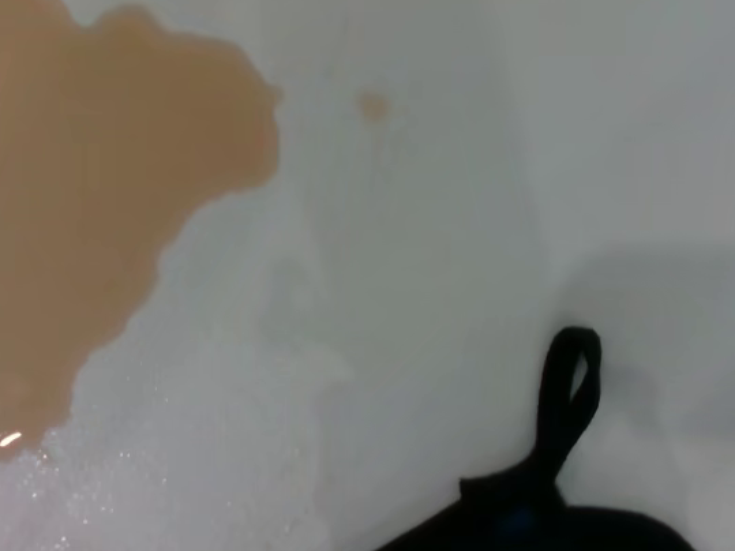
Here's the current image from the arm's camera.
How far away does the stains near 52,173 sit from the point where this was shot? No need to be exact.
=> 22 cm
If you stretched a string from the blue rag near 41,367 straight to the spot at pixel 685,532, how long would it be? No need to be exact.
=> not in this picture
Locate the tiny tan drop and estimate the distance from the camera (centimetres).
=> 374,102, 23 cm
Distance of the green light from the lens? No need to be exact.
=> no green light visible
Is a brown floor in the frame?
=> nope
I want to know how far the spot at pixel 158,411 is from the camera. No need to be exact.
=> 22 cm
